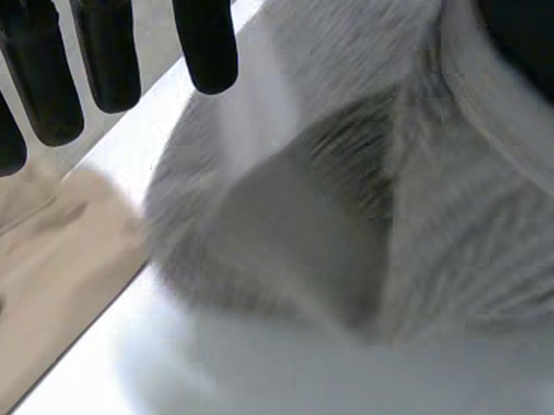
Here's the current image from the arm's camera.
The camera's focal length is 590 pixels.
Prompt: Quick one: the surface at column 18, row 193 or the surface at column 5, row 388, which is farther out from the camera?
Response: My answer is the surface at column 18, row 193.

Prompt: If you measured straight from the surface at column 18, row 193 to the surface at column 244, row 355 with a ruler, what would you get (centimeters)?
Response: Best guess: 20.2 cm.

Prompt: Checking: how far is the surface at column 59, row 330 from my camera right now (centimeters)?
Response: Around 26.9 cm.

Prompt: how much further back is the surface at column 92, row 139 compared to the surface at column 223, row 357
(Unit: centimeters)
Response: The surface at column 92, row 139 sits 38.6 cm further back.

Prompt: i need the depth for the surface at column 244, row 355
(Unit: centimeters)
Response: It's 22.5 cm away.

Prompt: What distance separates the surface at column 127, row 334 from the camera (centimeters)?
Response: Close to 25.9 cm.

